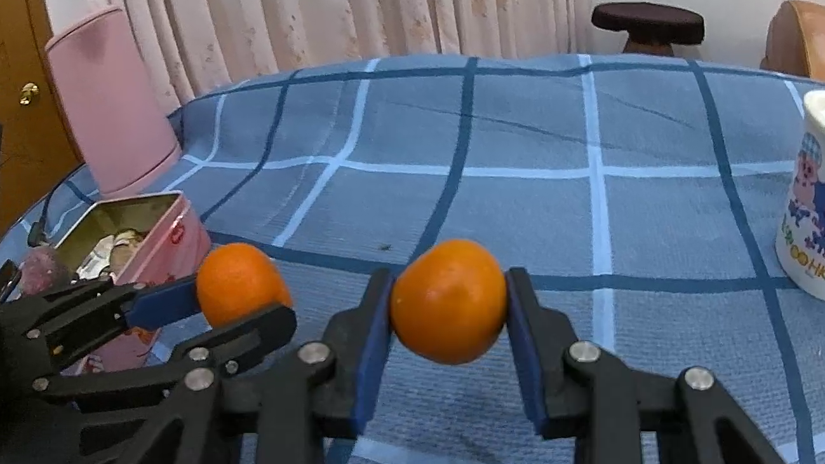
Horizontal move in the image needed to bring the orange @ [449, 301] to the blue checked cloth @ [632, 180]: right.
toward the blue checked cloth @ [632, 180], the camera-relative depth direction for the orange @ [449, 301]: farther
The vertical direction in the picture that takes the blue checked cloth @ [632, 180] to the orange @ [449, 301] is down.
